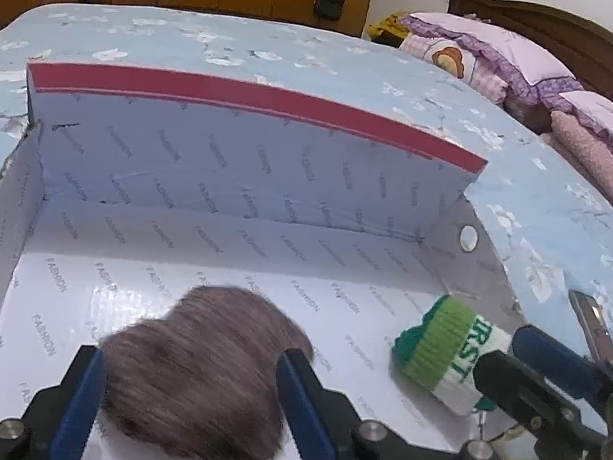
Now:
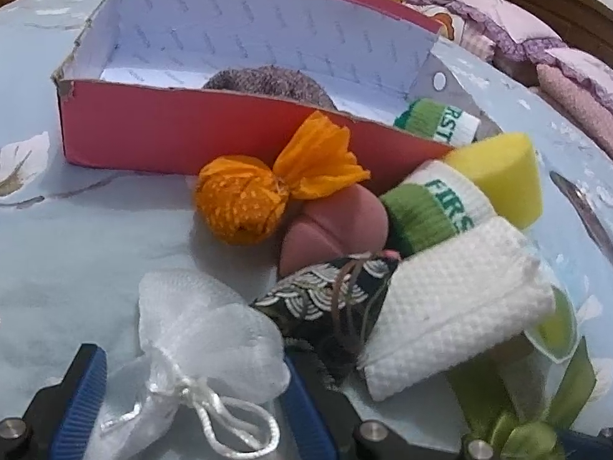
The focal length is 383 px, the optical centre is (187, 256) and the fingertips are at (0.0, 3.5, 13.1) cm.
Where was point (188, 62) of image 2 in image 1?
[132, 236]
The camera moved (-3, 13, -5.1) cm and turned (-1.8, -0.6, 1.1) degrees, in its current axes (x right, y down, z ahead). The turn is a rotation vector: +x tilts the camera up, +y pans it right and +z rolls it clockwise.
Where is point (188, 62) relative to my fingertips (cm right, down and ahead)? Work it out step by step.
In image 1: (132, 236)
Lens distortion: too large to triangulate
Depth by eye: about 26.8 cm
Right of the camera: about 0.1 cm
Down from the camera: about -14.9 cm
From the fingertips = (right, down, depth) - fingertips = (0.1, -14.9, 26.8) - (0.0, 3.5, 13.1) = (0.1, -18.4, 13.7) cm
Between the fingers? no
